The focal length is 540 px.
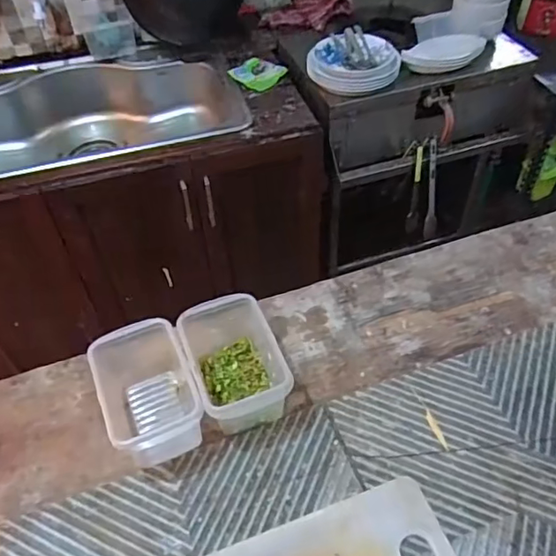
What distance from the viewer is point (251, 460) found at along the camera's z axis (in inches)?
25.32

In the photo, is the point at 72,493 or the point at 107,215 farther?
the point at 107,215

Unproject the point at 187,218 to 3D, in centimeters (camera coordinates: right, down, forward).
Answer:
(-22.4, -14.7, 133.6)

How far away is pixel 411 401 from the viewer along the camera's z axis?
681mm

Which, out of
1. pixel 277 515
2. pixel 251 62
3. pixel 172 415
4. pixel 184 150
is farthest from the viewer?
pixel 251 62

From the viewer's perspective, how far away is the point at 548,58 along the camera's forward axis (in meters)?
1.487

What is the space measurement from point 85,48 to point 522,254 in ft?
4.285

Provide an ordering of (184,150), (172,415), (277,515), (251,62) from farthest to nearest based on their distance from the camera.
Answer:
(251,62)
(184,150)
(172,415)
(277,515)

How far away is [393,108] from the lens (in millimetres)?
1337

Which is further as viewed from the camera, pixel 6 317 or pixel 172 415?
pixel 6 317

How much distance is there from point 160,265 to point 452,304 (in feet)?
2.834

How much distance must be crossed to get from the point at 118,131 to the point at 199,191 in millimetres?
518

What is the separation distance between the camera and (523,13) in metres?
1.502

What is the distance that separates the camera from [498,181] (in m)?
1.548

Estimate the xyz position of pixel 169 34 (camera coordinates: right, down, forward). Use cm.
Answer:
(-28.9, -64.4, 142.9)

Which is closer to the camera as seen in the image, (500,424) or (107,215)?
(500,424)

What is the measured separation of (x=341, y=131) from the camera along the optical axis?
1340 mm

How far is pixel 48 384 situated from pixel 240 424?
0.276 meters

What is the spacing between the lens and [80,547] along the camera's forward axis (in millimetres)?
587

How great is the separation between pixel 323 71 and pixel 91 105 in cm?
71.8

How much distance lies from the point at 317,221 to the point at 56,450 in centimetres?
95.2

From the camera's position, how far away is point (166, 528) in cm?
59.7

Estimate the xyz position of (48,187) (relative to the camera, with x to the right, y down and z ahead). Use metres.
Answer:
(-0.497, -0.196, 1.168)
